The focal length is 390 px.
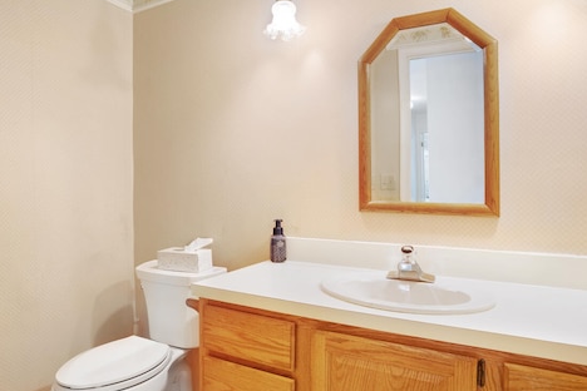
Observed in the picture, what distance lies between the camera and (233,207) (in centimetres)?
194

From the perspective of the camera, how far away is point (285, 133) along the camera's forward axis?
182 centimetres

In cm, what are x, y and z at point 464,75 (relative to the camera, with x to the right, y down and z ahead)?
(61, -43, 151)

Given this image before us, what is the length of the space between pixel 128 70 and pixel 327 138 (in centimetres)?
131

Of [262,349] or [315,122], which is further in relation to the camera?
[315,122]

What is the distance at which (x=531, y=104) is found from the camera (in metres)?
1.43

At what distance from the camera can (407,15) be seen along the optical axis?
1585mm

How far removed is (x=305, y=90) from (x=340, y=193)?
1.59 ft

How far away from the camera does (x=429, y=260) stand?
5.00 feet

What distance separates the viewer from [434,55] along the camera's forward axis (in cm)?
156

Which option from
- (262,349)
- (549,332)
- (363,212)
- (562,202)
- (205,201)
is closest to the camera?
(549,332)

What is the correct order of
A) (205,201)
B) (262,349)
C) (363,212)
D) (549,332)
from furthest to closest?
(205,201)
(363,212)
(262,349)
(549,332)

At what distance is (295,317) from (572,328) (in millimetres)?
658

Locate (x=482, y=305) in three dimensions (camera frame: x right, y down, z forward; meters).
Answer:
(0.49, 0.29, 1.08)

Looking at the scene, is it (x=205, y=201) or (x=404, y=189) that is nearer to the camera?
(x=404, y=189)

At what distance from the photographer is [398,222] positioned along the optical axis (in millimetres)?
1609

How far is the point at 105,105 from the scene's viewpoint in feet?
6.86

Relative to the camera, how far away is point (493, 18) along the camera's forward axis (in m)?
1.48

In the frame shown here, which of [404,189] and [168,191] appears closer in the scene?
[404,189]

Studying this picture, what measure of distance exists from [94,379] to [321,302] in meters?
0.92

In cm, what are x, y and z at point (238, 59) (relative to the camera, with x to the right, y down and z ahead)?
(-27, -67, 193)

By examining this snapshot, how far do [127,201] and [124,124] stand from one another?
0.45m

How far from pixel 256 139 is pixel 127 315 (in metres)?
1.32
